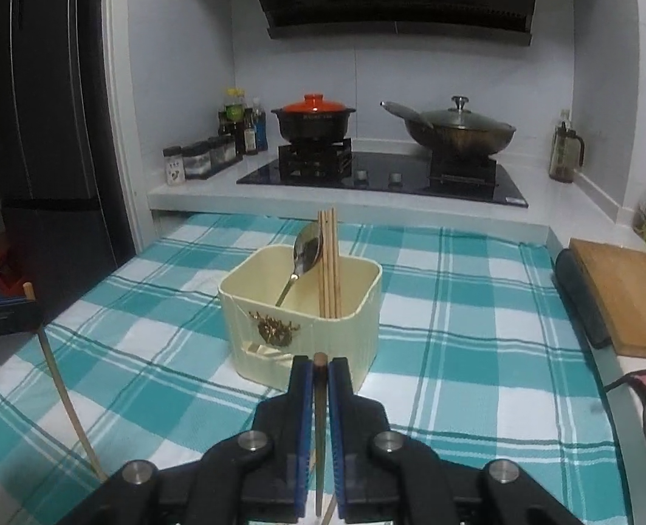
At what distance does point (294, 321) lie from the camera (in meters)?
0.35

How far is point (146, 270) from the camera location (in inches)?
26.90

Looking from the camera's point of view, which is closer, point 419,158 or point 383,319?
point 383,319

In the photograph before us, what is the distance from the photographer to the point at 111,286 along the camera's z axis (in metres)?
0.63

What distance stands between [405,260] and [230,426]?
17.33 inches

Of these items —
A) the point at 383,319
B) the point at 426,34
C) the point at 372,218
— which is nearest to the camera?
the point at 383,319

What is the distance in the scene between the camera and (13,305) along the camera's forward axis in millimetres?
160

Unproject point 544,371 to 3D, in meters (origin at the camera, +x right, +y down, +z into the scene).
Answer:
(0.288, 0.140, 0.409)

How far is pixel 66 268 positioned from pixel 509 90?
1.70m

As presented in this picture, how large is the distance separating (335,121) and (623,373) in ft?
3.01

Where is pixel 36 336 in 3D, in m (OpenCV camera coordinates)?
(-0.483, 0.124, 0.483)

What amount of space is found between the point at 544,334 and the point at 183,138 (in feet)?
3.58

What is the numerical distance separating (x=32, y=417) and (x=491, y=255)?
0.82 metres

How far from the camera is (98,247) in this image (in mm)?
1033

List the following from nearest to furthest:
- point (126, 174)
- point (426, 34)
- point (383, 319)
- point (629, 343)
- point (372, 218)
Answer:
1. point (629, 343)
2. point (383, 319)
3. point (372, 218)
4. point (126, 174)
5. point (426, 34)

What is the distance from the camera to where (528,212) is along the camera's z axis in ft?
2.47

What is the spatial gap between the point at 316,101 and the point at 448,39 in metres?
0.52

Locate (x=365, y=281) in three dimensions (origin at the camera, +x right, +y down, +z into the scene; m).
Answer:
(0.051, 0.023, 0.443)

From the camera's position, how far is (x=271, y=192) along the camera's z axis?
0.89 metres

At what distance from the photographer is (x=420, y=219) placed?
0.77m

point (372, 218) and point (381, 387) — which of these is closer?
point (381, 387)

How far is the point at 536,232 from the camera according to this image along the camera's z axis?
700 millimetres

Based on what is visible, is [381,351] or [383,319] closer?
[381,351]
